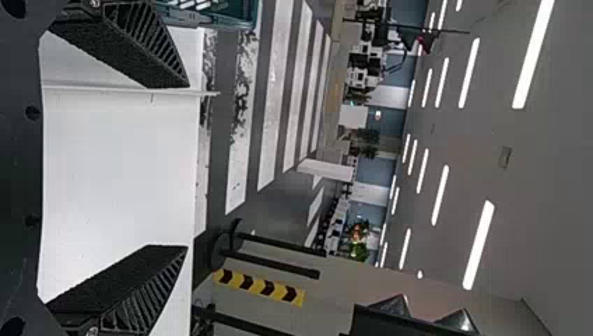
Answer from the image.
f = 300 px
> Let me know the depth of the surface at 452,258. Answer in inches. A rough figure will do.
187in
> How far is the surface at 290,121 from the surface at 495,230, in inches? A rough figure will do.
111in
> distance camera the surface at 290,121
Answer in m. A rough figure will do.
4.08m
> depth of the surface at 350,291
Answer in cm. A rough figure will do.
256cm
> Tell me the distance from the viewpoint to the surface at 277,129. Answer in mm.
3646mm
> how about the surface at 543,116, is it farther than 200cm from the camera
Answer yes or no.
yes
